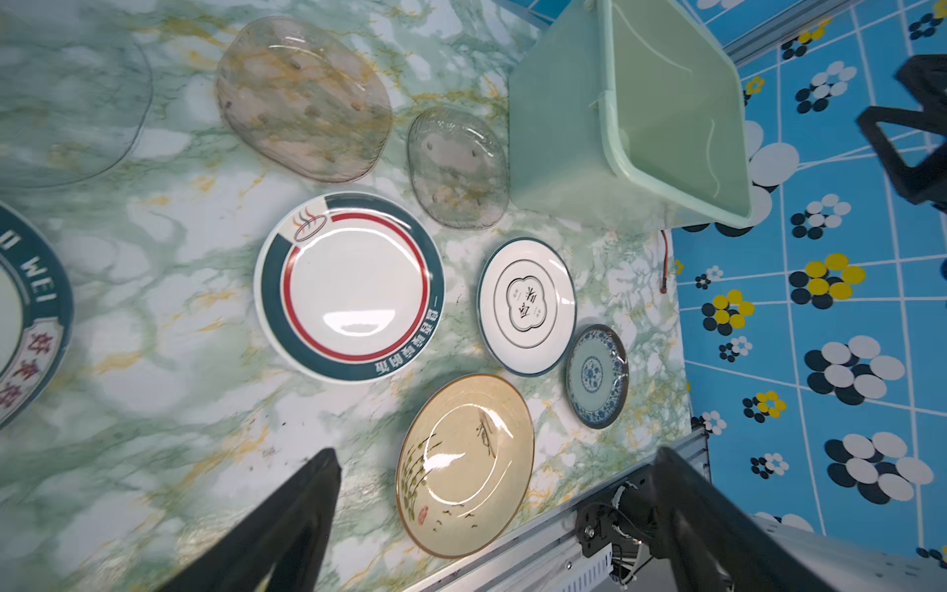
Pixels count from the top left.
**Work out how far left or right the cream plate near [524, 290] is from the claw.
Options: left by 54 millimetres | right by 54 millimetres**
right by 54 millimetres

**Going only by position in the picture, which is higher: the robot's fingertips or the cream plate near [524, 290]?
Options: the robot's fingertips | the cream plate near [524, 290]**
the cream plate near [524, 290]

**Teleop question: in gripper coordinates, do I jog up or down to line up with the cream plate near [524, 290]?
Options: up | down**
down

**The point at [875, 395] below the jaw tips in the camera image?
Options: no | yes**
no

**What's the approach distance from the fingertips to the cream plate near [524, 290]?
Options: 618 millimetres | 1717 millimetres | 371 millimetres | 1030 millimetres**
371 millimetres

